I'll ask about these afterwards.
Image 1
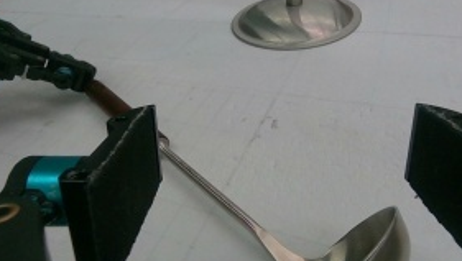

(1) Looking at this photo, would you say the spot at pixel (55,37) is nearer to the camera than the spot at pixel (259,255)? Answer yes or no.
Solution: no
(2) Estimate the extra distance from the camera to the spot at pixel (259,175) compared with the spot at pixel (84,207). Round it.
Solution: roughly 17cm
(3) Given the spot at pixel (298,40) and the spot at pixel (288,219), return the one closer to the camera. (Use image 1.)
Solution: the spot at pixel (288,219)
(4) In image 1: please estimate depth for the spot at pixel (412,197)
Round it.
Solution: roughly 20cm
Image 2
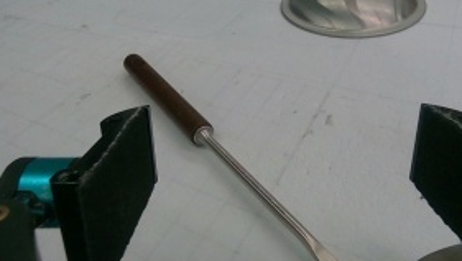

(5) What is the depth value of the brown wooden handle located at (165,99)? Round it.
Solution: roughly 26cm
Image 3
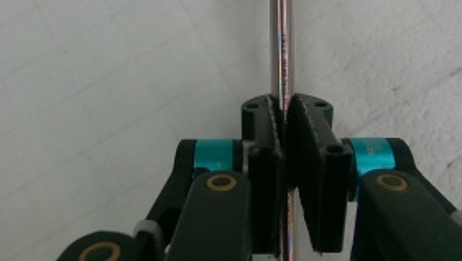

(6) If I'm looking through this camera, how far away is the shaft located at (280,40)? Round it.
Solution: roughly 10cm
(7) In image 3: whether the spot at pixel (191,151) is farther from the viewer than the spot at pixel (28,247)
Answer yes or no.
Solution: no
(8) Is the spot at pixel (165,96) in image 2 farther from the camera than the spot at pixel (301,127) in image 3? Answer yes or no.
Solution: yes
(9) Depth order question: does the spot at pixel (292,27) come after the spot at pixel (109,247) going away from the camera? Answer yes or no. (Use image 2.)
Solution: yes
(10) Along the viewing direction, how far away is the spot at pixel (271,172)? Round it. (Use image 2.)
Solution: roughly 22cm
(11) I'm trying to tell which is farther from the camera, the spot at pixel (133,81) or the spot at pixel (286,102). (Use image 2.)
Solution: the spot at pixel (133,81)
